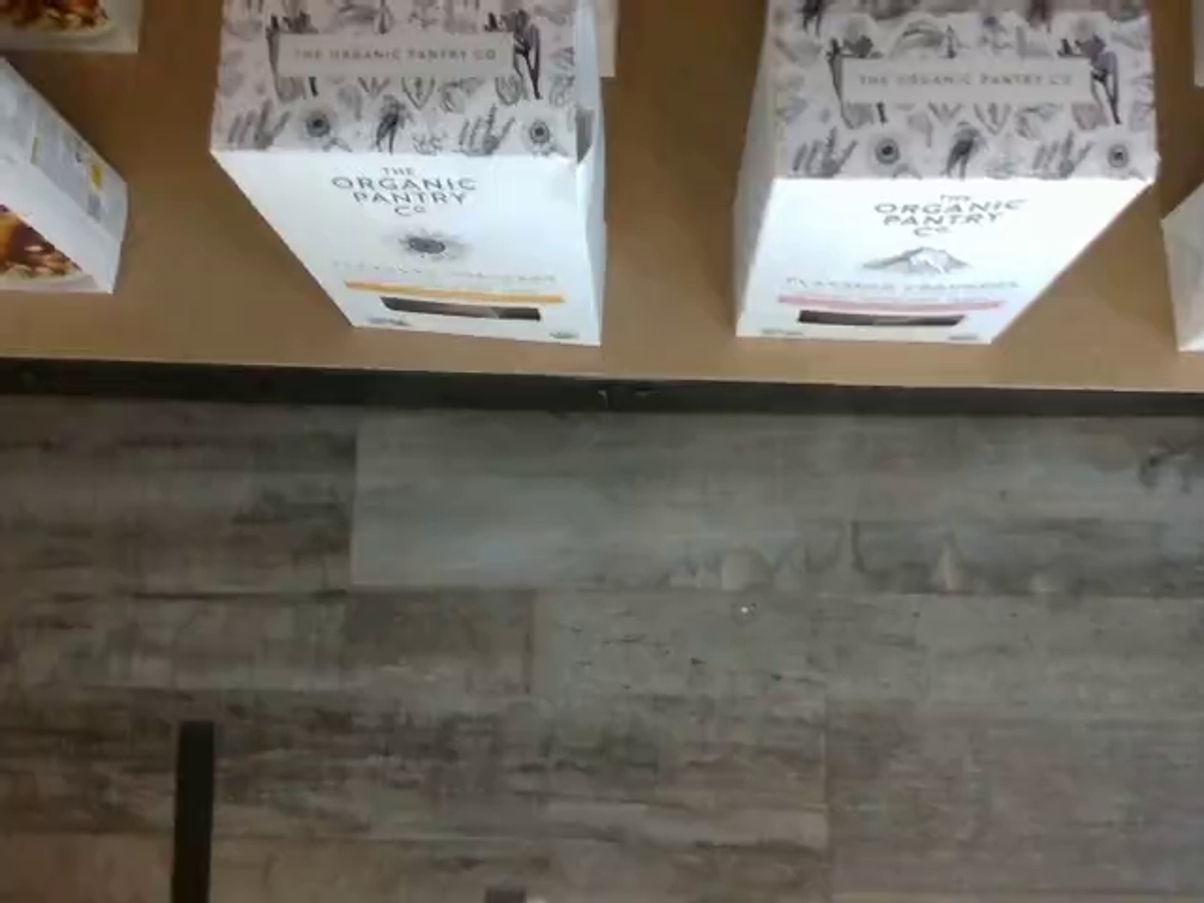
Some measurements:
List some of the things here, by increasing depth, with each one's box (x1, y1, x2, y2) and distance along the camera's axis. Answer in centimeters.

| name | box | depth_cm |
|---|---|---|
| white patterned food box | [736, 0, 1159, 344] | 36.3 |
| white patterned food box | [213, 0, 606, 344] | 37.2 |
| white patterned food box | [0, 60, 128, 293] | 49.7 |

